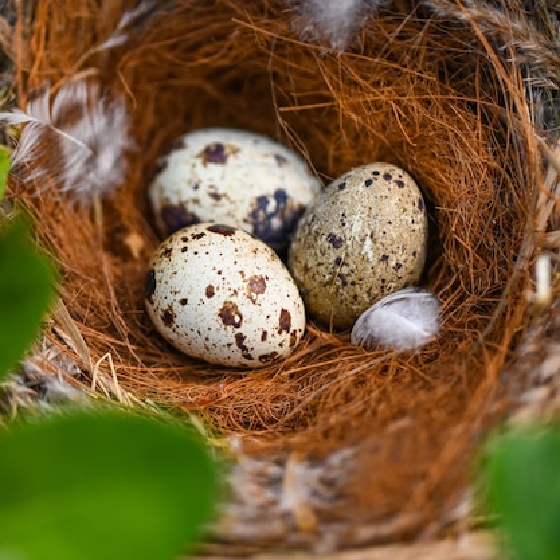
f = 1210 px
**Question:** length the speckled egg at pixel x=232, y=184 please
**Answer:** 32 mm.

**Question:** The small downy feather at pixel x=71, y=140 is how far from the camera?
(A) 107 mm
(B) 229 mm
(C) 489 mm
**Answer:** (B)

